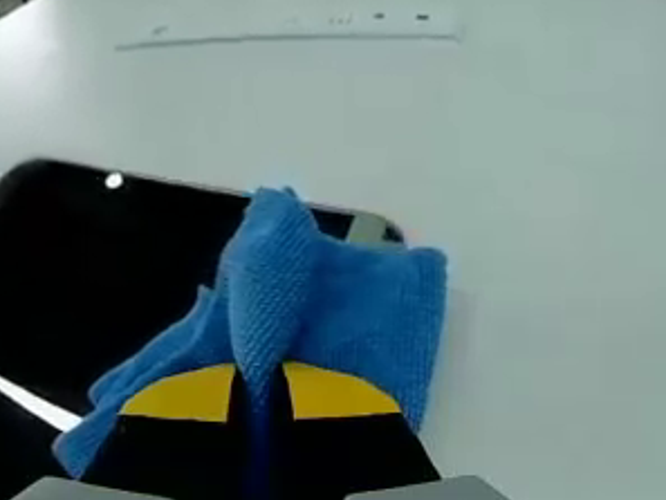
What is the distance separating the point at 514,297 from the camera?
156 millimetres

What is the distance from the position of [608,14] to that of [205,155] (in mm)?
329

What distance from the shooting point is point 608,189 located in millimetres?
181

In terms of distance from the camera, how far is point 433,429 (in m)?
0.129

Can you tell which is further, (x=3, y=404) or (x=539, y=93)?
(x=539, y=93)

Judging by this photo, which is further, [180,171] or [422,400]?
[180,171]

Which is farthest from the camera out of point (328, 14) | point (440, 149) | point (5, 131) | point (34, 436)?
point (328, 14)

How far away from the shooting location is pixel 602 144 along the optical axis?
0.200 meters

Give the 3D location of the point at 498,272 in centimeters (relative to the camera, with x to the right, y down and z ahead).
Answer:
(6.0, 1.0, 16.3)

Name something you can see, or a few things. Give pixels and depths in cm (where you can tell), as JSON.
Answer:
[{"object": "white table", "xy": [608, 146], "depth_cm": 19.9}, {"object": "long white strip", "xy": [285, 25], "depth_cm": 33.9}, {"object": "mirror", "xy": [61, 290]}, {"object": "blue cleaning cloth", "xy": [306, 306], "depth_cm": 12.8}]

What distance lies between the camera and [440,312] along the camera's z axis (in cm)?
13.4

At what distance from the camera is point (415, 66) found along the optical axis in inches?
10.66

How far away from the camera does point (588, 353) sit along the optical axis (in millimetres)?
136

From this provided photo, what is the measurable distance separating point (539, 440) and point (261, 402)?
0.081m

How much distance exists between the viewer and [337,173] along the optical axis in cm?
21.0

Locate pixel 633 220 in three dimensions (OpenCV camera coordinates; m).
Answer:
(0.126, -0.005, 0.168)

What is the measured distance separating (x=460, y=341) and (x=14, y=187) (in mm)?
240
